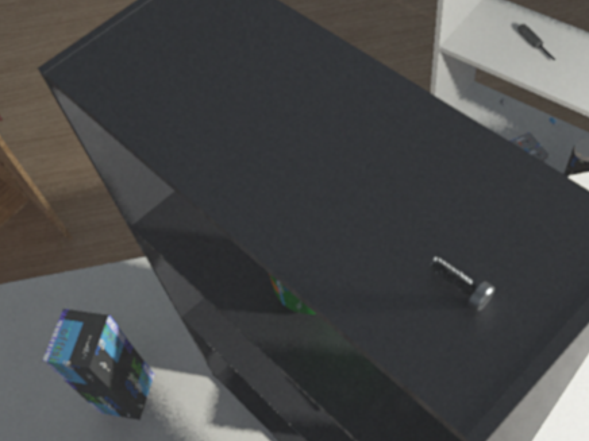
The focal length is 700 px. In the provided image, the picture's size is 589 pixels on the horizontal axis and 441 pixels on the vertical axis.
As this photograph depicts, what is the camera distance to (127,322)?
1.084m

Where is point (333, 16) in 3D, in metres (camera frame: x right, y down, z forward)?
(0.152, -0.805, 2.799)

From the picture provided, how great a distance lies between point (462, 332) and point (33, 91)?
2.694m

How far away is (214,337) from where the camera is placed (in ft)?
2.697

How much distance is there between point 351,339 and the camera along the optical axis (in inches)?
14.46

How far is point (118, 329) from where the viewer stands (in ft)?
2.924

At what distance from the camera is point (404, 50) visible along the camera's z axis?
2.657 metres

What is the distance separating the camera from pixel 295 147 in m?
0.441

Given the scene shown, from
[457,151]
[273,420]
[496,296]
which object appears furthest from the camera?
[273,420]

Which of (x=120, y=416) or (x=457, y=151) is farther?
(x=120, y=416)

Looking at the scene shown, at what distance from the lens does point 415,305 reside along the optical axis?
374 mm

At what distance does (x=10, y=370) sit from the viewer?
3.480 feet

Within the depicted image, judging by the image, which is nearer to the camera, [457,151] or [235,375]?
[457,151]

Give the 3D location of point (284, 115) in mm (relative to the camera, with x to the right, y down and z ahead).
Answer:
(-7, -68, 457)

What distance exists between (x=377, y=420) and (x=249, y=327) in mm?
134

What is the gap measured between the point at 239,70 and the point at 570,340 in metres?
0.273

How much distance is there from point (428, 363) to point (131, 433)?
735 mm
